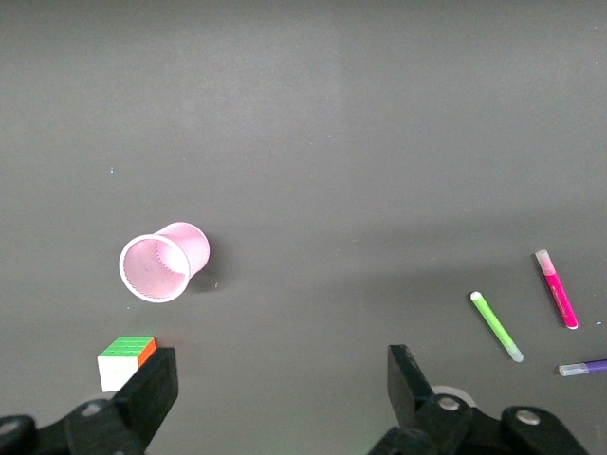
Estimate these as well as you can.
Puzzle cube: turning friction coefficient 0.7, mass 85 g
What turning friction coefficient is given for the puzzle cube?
It is 0.7.
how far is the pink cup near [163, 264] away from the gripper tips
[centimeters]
about 41.6 cm
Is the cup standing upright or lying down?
The cup is lying on its side.
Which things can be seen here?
There is a cup, a puzzle cube, three markers, the gripper's two black fingers and a small pale object partly hidden behind one of them.
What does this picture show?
A robot gripper's dark fingers reach over a plain grey surface holding a pink cup, a puzzle cube and a few colourful markers.
